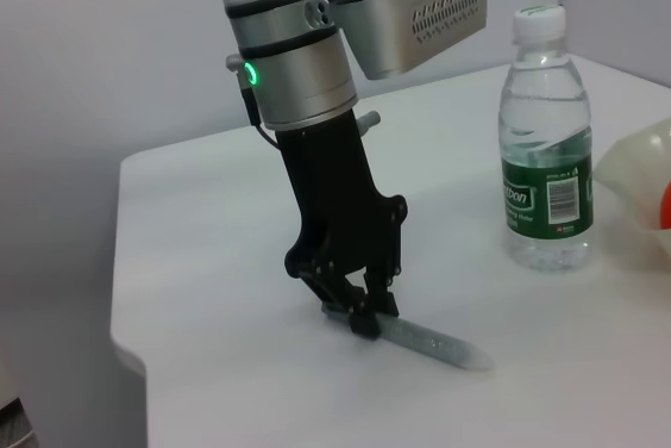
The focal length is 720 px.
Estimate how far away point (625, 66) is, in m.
0.857
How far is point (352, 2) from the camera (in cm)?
35.9
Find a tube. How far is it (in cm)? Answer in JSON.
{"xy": [433, 344], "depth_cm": 43.4}
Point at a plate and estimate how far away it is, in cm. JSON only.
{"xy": [659, 191], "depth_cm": 53.3}
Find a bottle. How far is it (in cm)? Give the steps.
Location: (546, 163)
Opposite edges: (542, 6), (548, 269)
Size in the image = √((548 − 542)² + (269 − 6)²) = 263 px
Real size ≈ 17.7 cm
Depth = focal length × real size ÷ size in the image = 720 × 17.7 ÷ 263 = 48.5 cm
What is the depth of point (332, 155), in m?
0.401
